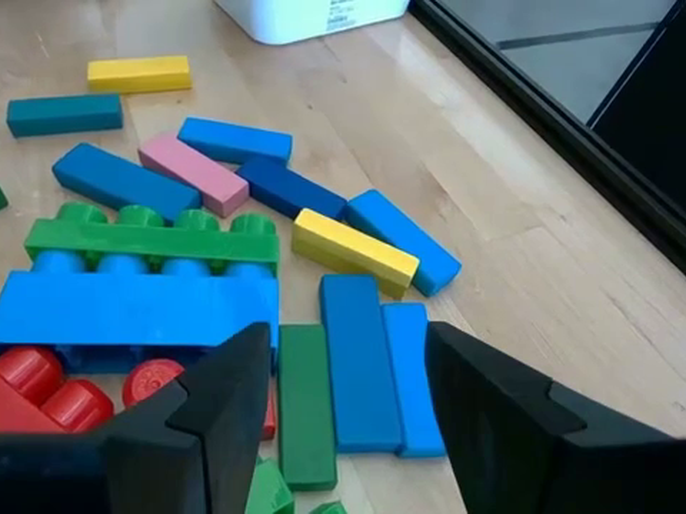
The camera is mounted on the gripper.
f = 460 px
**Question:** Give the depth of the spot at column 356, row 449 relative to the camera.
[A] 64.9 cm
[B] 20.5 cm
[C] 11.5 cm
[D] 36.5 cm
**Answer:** B

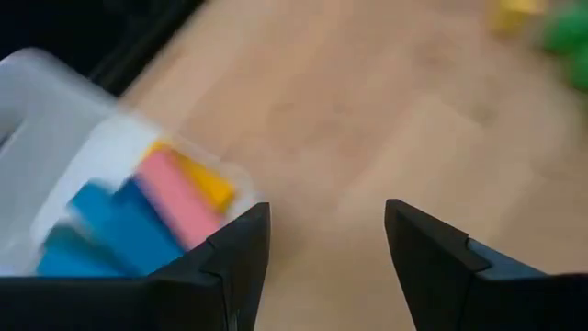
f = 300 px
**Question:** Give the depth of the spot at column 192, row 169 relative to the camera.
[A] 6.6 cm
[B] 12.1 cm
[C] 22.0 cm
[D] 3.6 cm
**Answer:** C

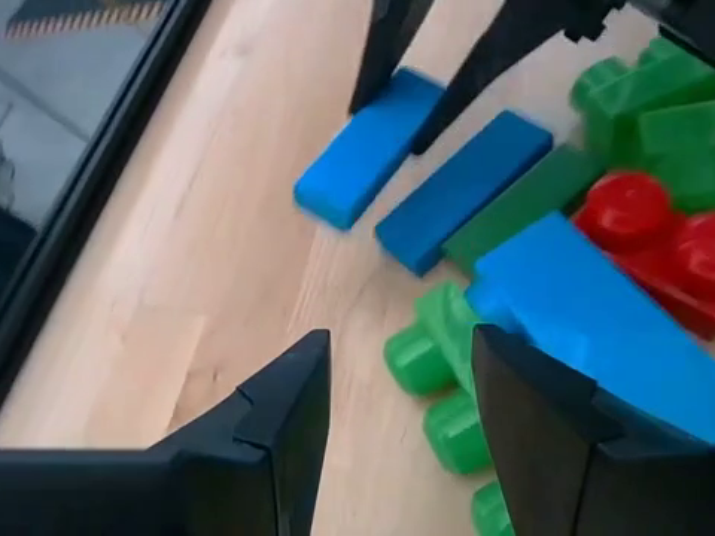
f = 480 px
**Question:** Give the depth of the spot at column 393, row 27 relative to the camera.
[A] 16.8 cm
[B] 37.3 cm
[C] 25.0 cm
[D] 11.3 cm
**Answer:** A

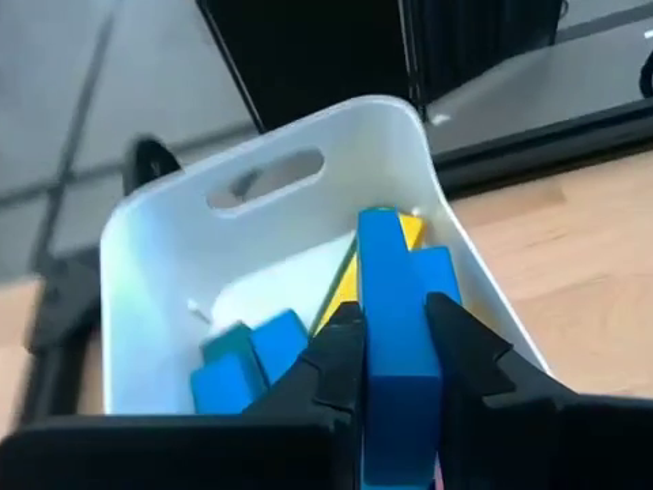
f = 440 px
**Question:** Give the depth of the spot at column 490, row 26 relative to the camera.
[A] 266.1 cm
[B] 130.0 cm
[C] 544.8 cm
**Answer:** B

